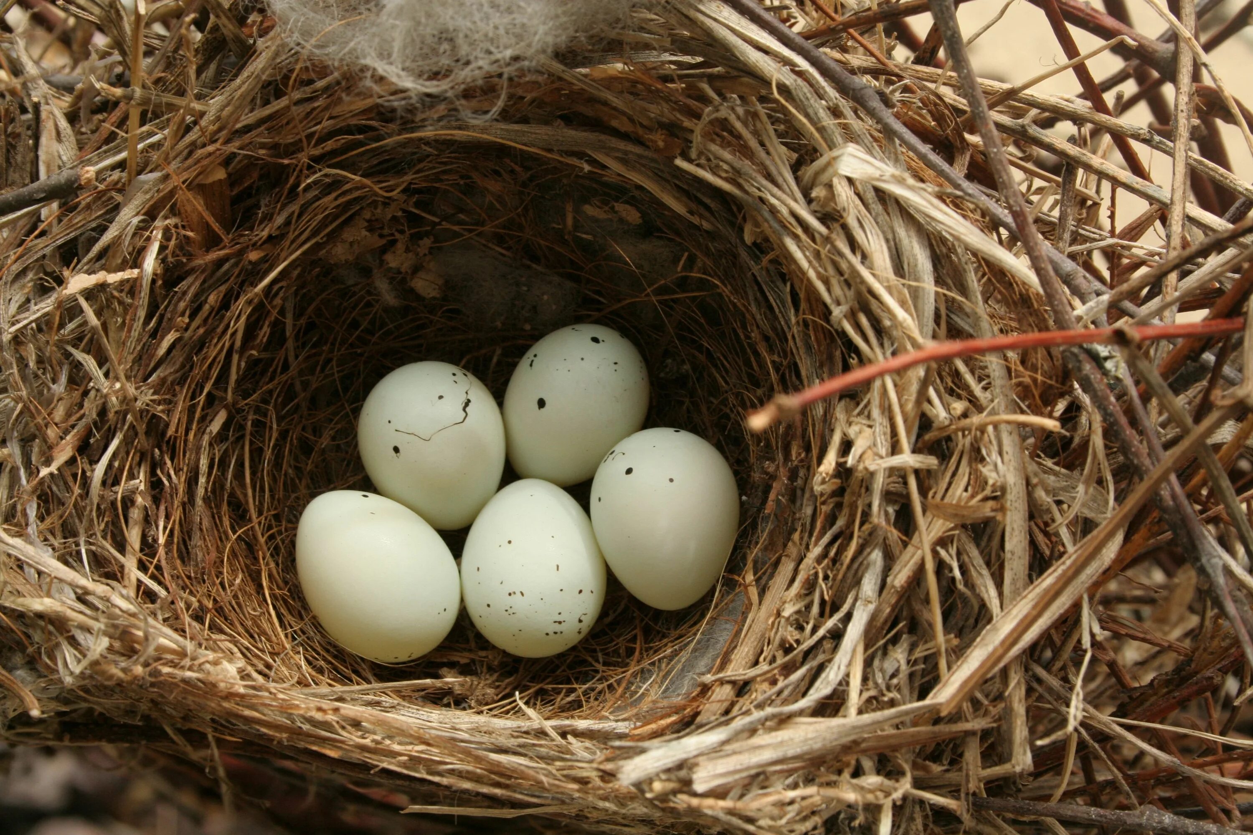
Question: How wide do my fingers need to spread to hold the nest cup? (Unit: mm) Leave out the unit.
Answer: 61

